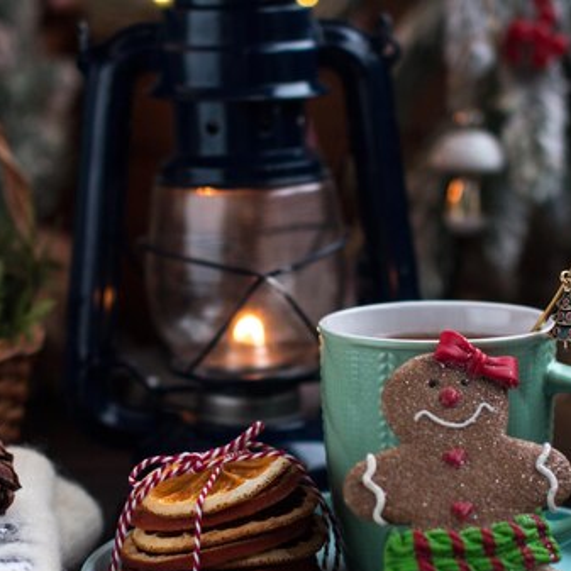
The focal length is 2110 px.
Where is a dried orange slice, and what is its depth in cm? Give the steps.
Position in the image: (221, 492)
Edge pixels: (144, 507), (288, 466)
Size in the image = sqrt((288 - 144)^2 + (507 - 466)^2) = 150 px
Actual size ≈ 5.8 cm
Distance from the camera = focal length * actual size / size in the image = 2110 * 5.8 / 150 = 81.6 cm
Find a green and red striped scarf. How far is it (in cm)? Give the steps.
Position in the image: (470, 553)
Edge pixels: (385, 563), (556, 543)
Size in the image = sqrt((556 - 385)^2 + (563 - 543)^2) = 172 px
Actual size ≈ 6.3 cm
Distance from the camera = focal length * actual size / size in the image = 2110 * 6.3 / 172 = 77.3 cm
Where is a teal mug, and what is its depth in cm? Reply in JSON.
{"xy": [414, 336], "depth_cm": 86.6}
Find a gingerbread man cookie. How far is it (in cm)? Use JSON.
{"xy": [463, 507], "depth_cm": 77.7}
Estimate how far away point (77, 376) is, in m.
1.03
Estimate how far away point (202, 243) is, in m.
1.02
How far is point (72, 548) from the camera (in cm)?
90.6
